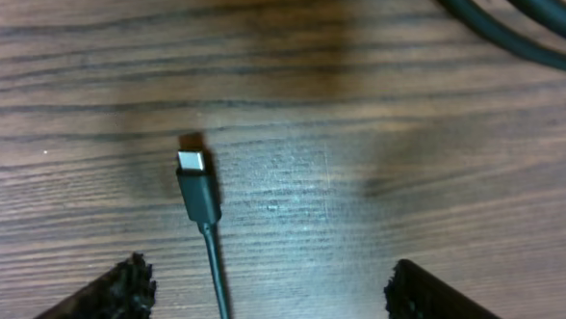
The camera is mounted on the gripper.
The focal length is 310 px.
From this vantage point, how far off is pixel (129,76)? Roughly is fine. Don't use digits.
=> nine centimetres
how far away is pixel (212,239) from pixel (22,257)
Roughly is fine. Don't use digits.
=> eight centimetres
Kindly provide the distance between pixel (108,167) and pixel (28,82). Roughly is fine. Don't use digits.
=> three centimetres
